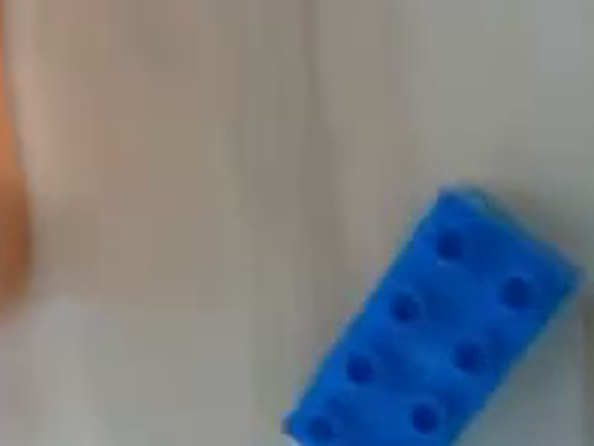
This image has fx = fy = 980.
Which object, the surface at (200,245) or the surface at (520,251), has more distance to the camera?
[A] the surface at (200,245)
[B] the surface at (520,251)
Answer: [A] the surface at (200,245)
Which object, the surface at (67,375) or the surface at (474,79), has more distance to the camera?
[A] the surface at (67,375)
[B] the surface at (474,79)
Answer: [A] the surface at (67,375)
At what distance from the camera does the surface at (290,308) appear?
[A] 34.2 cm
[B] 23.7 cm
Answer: [B] 23.7 cm
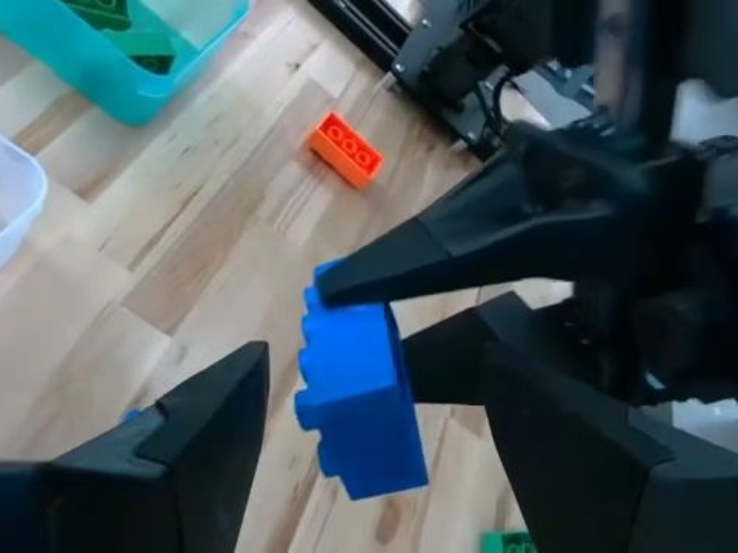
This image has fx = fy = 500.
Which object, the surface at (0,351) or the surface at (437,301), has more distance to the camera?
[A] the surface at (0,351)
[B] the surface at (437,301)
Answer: [B] the surface at (437,301)
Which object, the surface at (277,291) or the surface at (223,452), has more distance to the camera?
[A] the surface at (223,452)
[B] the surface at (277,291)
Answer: [B] the surface at (277,291)
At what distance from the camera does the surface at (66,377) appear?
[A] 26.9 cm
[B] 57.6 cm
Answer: [A] 26.9 cm
